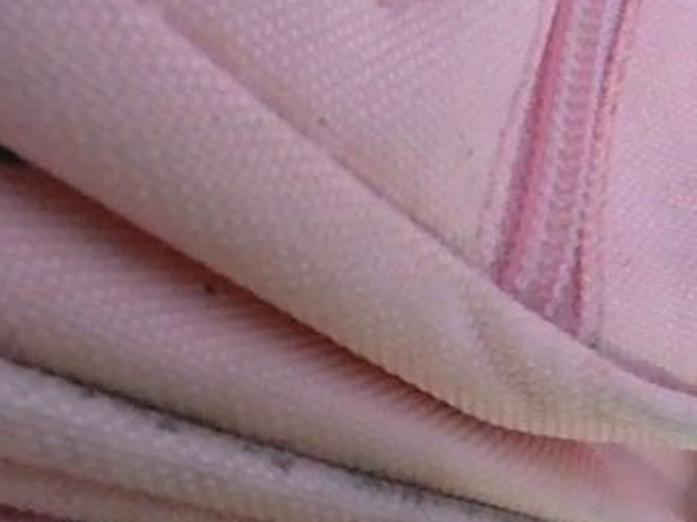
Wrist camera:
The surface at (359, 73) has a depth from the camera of 6.4 centimetres.
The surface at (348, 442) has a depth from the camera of 6.8 centimetres.
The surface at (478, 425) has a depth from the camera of 7.9 centimetres.
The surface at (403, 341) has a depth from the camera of 6.7 centimetres.
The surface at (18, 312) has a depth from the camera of 4.9 centimetres.
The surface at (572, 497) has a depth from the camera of 8.6 centimetres.
